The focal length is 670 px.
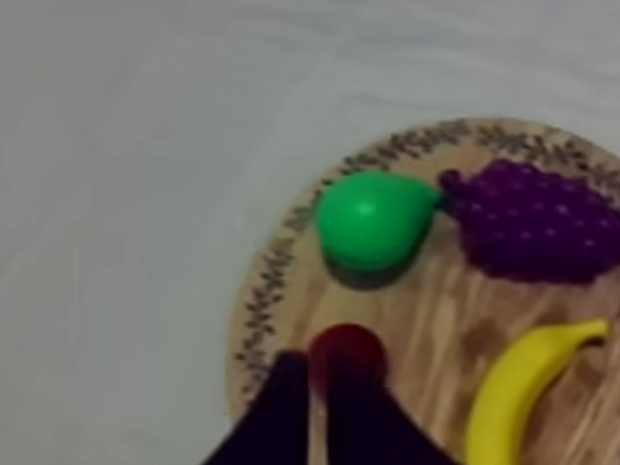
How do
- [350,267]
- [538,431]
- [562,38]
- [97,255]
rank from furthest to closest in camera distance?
1. [97,255]
2. [562,38]
3. [350,267]
4. [538,431]

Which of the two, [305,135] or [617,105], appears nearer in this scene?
[617,105]

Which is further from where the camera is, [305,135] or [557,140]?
[305,135]

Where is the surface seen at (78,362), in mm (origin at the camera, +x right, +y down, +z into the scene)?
(-200, 112, 544)

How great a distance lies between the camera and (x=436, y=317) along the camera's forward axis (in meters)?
0.450

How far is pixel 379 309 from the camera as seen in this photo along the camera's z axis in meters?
0.467

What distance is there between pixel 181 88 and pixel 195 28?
8.7cm

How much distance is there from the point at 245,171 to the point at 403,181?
167 millimetres

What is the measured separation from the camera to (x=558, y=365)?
15.11 inches

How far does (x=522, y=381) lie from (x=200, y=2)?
54.5cm

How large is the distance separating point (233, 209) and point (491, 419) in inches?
11.31

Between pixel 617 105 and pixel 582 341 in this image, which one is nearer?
pixel 582 341

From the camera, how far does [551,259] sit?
408mm

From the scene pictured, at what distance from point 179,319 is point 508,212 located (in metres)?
0.270

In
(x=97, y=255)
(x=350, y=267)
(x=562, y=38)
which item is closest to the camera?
(x=350, y=267)

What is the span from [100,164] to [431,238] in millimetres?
349

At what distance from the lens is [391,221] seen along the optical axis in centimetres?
44.3

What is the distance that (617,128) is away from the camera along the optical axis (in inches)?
18.11

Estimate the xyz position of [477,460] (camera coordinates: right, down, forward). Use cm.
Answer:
(9.5, 12.8, 35.1)

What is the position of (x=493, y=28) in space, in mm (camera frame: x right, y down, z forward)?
(160, -178, 546)

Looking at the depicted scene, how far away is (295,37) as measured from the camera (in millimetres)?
630

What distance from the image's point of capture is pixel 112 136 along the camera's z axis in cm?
65.8

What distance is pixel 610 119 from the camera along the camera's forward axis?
0.465 metres
